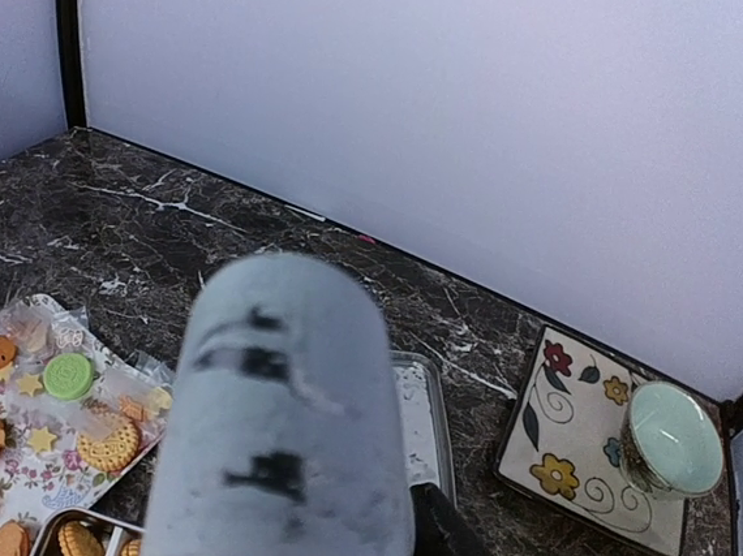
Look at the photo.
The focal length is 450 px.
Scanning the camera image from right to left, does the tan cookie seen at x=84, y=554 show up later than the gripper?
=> yes
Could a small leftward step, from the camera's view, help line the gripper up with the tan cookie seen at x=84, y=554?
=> yes
